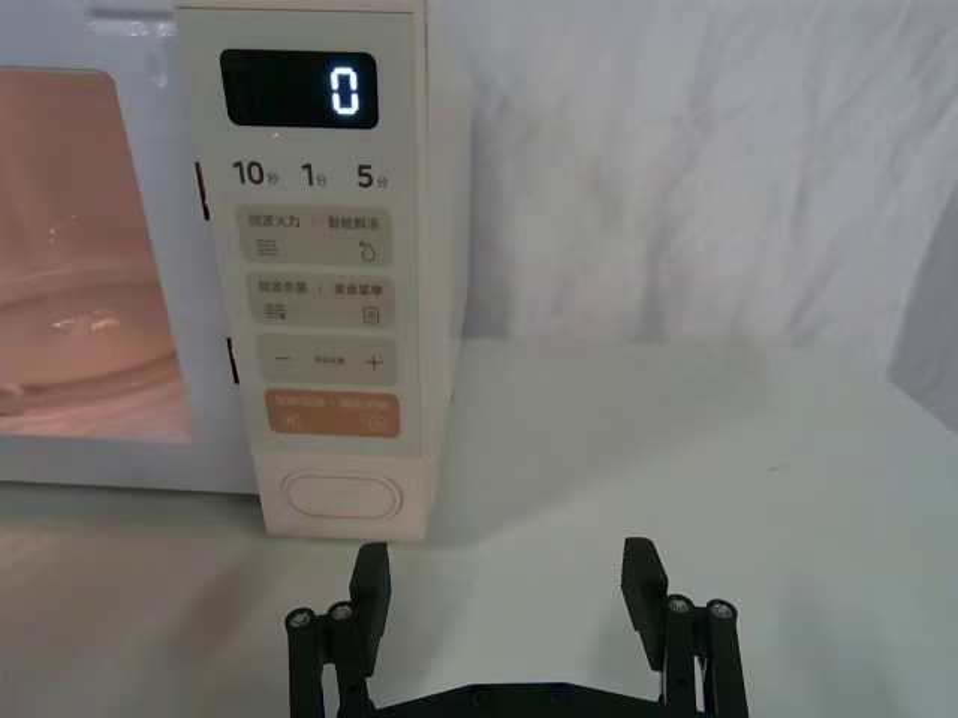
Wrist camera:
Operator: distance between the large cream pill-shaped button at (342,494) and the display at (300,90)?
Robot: The segment joining the large cream pill-shaped button at (342,494) and the display at (300,90) has a length of 17.5 cm.
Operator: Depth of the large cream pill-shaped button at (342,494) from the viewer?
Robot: The distance from the camera to the large cream pill-shaped button at (342,494) comes out to 28.1 cm.
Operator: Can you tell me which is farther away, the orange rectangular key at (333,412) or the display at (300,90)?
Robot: Between the display at (300,90) and the orange rectangular key at (333,412), the one that lies farther from the camera is the orange rectangular key.
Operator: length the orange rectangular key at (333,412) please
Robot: In real life, the orange rectangular key at (333,412) is about 5.9 cm long.
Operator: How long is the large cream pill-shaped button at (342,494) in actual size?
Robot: Tip to tip, the large cream pill-shaped button at (342,494) measures about 5.8 cm.
